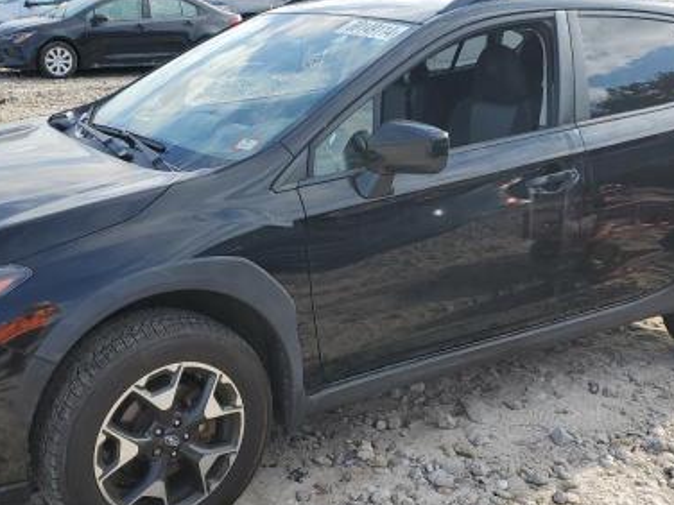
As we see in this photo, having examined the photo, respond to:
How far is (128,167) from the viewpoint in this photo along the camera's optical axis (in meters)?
3.13

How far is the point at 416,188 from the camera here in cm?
320

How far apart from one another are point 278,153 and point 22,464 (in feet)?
4.12

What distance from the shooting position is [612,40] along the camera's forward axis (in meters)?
3.80

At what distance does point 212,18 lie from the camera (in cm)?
1542

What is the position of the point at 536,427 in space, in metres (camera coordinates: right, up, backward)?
(0.82, -0.72, -3.75)

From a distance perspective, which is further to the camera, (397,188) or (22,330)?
(397,188)

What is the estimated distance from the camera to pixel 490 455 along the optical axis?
139 inches

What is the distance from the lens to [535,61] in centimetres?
364

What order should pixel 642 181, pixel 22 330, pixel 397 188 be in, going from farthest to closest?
pixel 642 181 > pixel 397 188 > pixel 22 330

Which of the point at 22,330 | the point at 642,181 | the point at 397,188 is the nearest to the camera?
the point at 22,330

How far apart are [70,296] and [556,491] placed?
1.87 metres

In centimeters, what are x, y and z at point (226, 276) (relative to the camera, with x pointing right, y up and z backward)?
(-34, -8, -284)

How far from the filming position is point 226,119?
3347 mm

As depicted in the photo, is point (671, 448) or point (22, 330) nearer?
point (22, 330)

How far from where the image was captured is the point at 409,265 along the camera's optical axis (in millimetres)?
3230

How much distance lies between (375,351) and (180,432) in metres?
0.78

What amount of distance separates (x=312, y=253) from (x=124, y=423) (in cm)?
81

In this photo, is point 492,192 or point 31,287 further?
point 492,192

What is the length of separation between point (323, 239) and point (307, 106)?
478mm

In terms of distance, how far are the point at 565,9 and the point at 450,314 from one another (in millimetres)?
1316

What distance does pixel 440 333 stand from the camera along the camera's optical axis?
3.40 metres

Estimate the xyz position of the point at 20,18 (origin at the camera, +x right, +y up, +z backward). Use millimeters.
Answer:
(-5330, 3933, -15584)
